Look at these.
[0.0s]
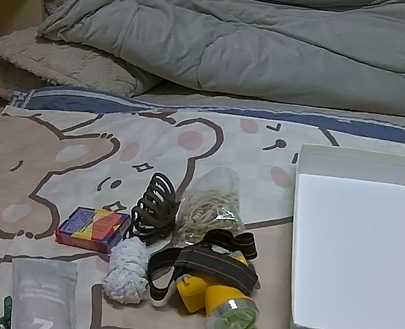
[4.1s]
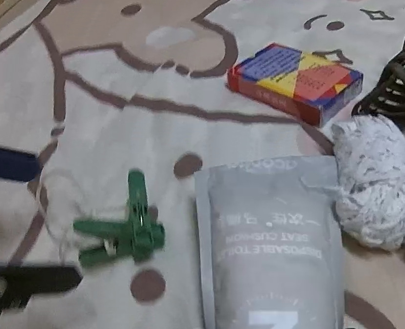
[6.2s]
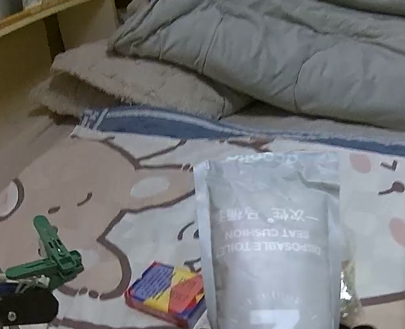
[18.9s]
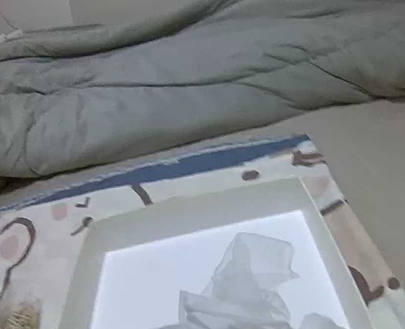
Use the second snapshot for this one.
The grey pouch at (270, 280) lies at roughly 5.2 inches from the camera.
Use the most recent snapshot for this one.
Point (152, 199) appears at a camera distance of 20.4 inches.
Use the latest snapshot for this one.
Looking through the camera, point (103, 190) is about 22.0 inches away.
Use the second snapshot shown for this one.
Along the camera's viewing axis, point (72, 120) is 11.9 inches out.
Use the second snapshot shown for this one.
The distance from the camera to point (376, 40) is 11.8 inches.
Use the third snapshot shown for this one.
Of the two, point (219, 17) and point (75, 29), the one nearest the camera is point (219, 17).
